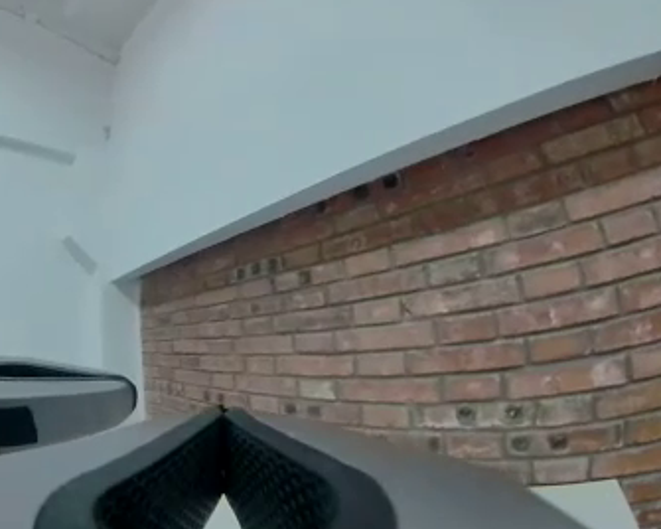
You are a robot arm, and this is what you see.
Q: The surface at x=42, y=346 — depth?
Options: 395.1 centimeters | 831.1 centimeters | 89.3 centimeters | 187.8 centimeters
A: 89.3 centimeters
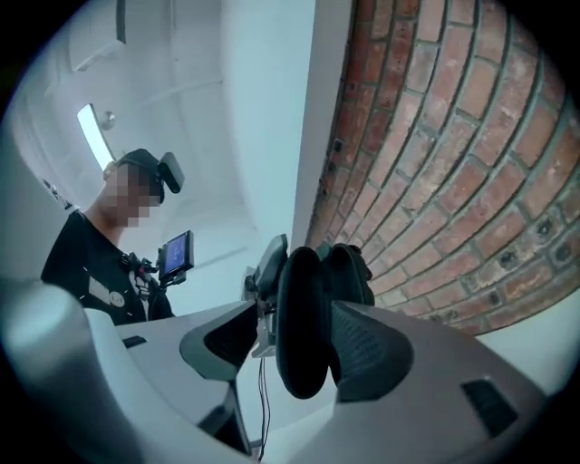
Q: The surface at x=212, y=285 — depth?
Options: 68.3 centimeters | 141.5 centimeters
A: 141.5 centimeters
